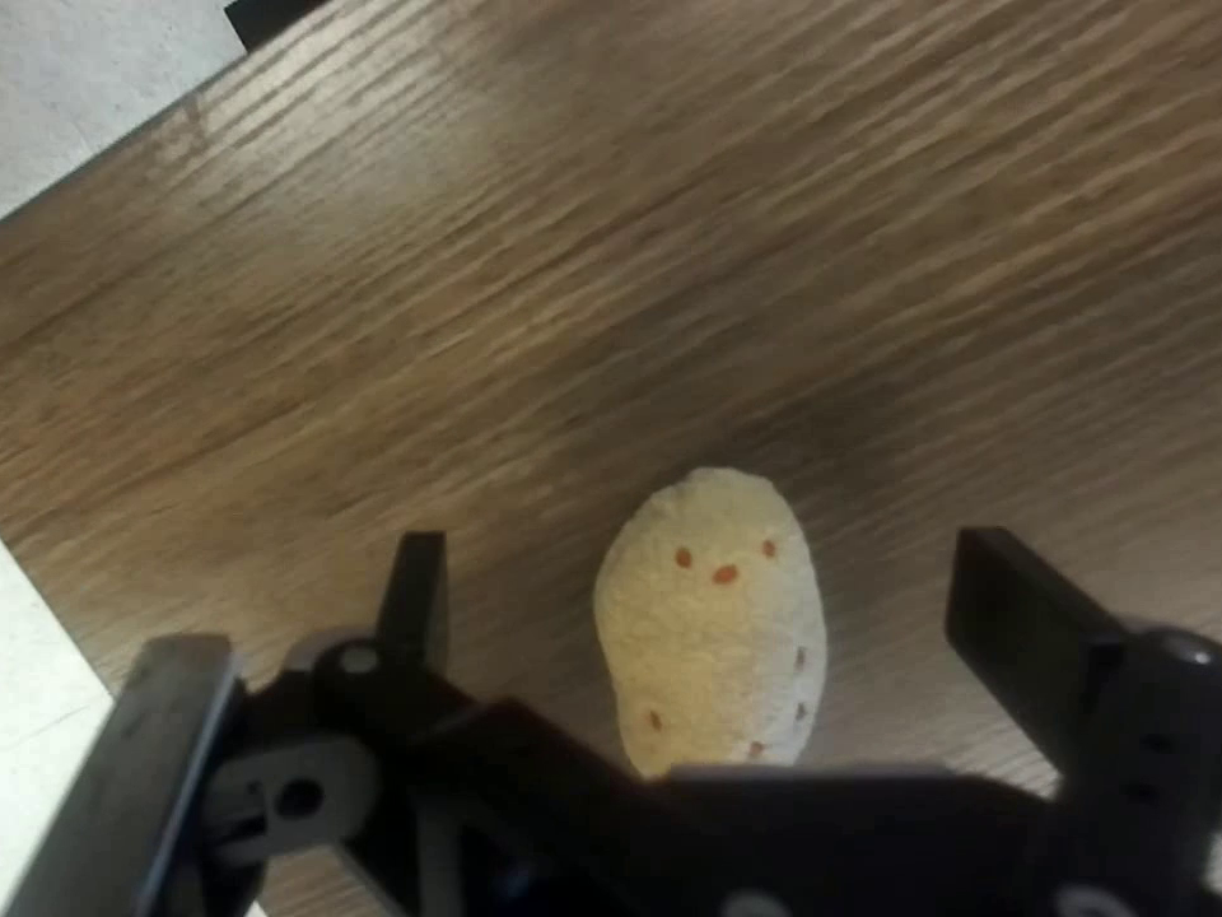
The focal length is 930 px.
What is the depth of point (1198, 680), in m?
0.10
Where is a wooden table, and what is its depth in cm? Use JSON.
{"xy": [245, 419], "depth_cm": 19.2}
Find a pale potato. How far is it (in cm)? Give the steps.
Location: (712, 637)
Opposite edges: (596, 628), (823, 610)
Apparent size = √((823 − 596)² + (628 − 610)²) = 228 px
Physical size ≈ 4.1 cm
Distance = focal length × physical size ÷ apparent size = 930 × 4.1 ÷ 228 = 16.7 cm
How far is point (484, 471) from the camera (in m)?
0.19
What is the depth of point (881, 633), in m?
0.19
